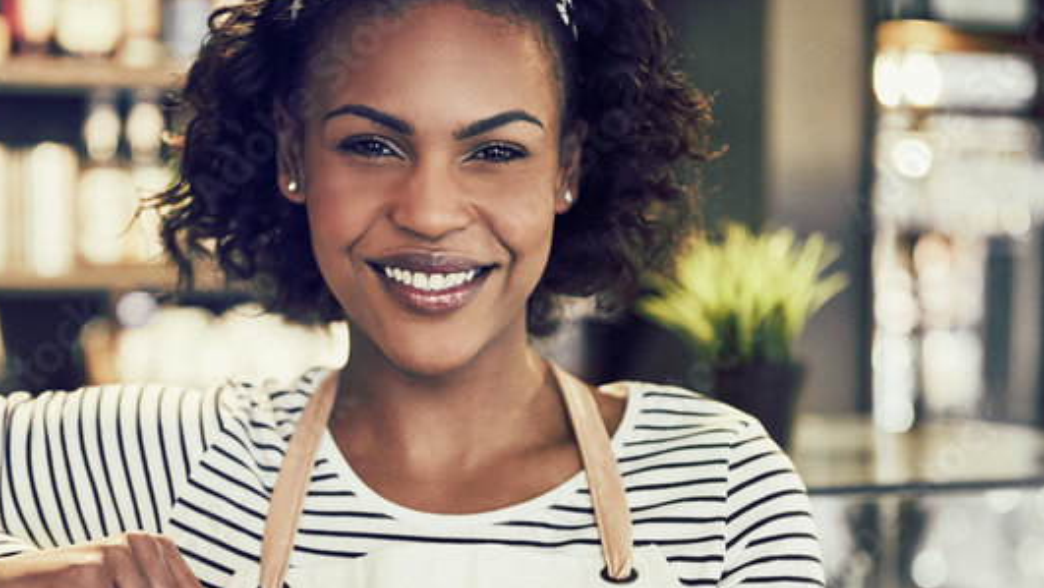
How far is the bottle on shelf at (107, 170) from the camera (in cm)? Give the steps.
Endpoints: (105, 94), (104, 265)
True span ≈ 34.0 cm
Span in pixels = √((105 − 104)² + (265 − 94)²) = 171 px
Focal length ≈ 1560 px
Depth = focal length × true span / span in pixels = 1560 × 34.0 / 171 = 310.2 cm
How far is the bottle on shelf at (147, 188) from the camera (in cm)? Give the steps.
Endpoints: (146, 99), (147, 263)
True span ≈ 32.8 cm
Span in pixels = √((147 − 146)² + (263 − 99)²) = 164 px
Depth = focal length × true span / span in pixels = 1560 × 32.8 / 164 = 312.0 cm
